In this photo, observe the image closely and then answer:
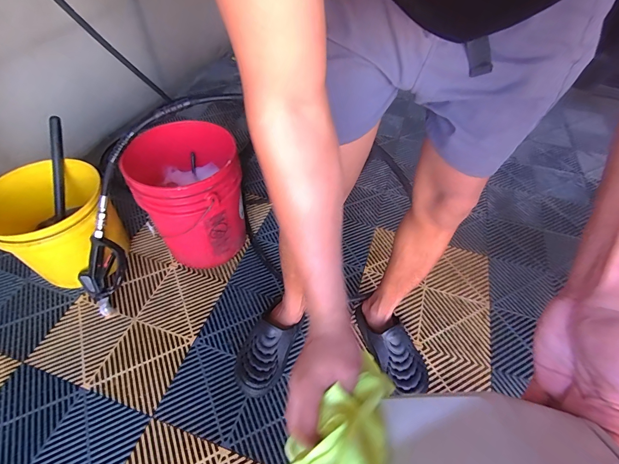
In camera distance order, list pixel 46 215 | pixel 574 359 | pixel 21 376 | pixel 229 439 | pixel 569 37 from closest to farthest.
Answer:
pixel 574 359, pixel 569 37, pixel 229 439, pixel 21 376, pixel 46 215

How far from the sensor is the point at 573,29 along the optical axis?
0.380 meters

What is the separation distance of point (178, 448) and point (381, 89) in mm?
864

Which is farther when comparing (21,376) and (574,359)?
(21,376)

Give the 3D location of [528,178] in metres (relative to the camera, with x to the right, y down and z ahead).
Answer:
(0.910, -0.223, 1.365)

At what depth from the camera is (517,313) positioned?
98.3cm

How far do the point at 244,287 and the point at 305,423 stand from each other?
2.312 feet

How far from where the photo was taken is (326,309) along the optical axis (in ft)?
1.251

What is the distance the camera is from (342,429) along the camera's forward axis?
306 mm

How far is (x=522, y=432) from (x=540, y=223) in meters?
1.109

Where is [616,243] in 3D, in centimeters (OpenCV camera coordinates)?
(24.7, 0.9, 26.4)

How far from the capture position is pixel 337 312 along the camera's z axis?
37.9 cm

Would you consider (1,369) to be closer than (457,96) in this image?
No

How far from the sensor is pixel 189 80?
1.805 metres

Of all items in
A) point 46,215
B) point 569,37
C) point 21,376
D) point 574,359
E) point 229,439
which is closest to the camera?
point 574,359

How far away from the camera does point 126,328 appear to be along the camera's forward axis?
93.1 centimetres

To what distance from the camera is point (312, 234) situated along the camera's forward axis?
0.352m

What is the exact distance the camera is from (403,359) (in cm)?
82.1

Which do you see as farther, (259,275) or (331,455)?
(259,275)

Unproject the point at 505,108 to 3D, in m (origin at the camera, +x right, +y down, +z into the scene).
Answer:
(0.270, -0.170, 0.450)

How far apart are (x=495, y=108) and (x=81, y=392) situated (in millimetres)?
1077

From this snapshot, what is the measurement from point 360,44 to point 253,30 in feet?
0.750

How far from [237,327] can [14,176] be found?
2.497 feet
